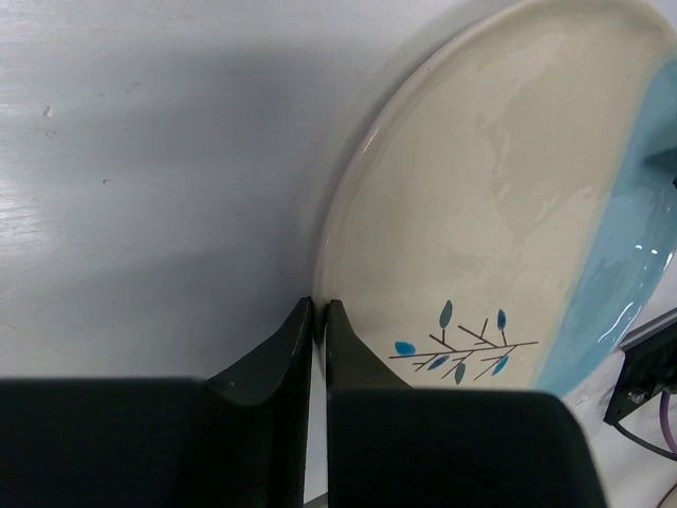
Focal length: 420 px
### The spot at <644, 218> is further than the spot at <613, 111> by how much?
2.1in.

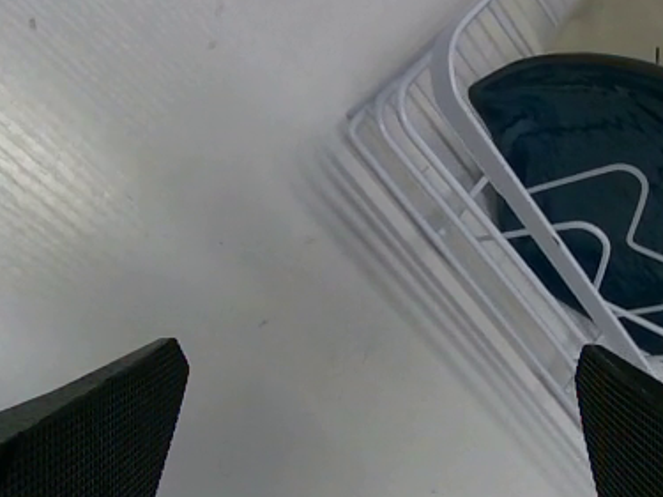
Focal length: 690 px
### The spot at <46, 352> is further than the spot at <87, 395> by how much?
5.7in.

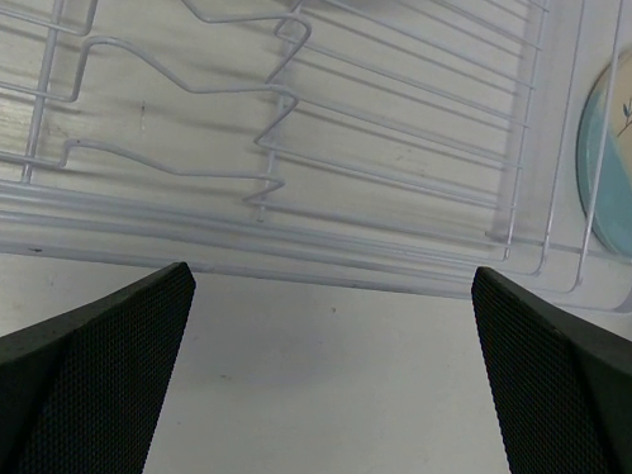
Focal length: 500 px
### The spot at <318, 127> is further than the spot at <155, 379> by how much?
6.9in.

